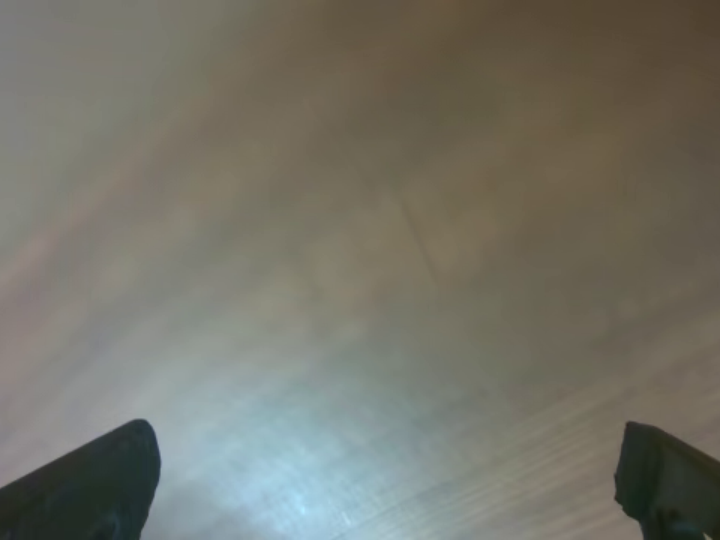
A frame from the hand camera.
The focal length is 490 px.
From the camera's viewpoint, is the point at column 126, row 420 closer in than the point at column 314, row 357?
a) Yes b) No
b)
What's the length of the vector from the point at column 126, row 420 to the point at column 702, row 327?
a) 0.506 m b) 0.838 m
a)
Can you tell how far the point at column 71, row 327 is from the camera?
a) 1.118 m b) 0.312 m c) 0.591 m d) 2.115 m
c)
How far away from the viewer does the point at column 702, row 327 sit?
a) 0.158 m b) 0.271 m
b)
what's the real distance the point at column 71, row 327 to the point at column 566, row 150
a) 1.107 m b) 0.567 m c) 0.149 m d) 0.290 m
b)
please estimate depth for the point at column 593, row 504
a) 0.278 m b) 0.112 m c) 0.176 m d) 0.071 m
a)
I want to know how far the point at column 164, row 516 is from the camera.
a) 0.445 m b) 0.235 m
a)
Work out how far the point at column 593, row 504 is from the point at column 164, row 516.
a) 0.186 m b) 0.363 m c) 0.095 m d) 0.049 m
b)
